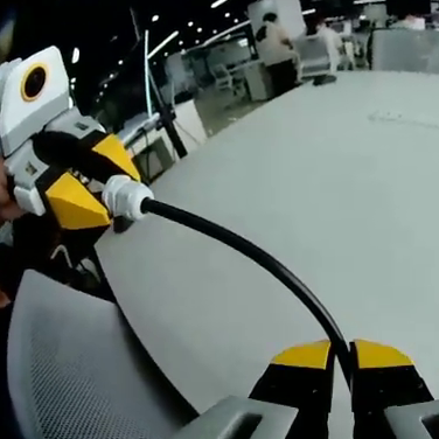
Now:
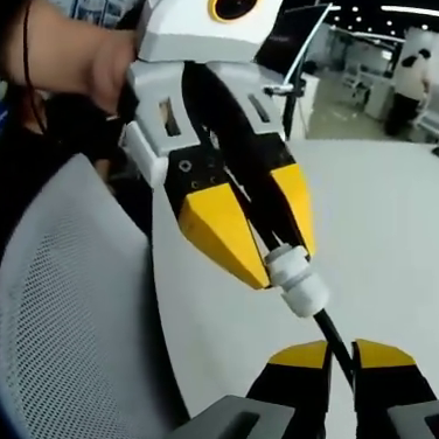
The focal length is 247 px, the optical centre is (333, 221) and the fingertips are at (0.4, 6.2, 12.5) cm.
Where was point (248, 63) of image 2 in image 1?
[66, 109]
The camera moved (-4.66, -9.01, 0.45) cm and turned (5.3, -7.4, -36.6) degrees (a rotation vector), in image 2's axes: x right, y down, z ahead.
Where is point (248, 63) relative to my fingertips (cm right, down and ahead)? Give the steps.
Match in image 1: (66, 109)
Lens distortion: too large to triangulate
Estimated depth ≈ 13.6 cm
Right of the camera ≈ -5.8 cm
Down from the camera ≈ -10.8 cm
Offset = (right, down, depth) - fingertips = (-5.8, -10.8, 13.6) - (0.4, 6.2, 12.5) = (-6.2, -17.0, 1.1) cm
Is that point where the fingertips would close? no
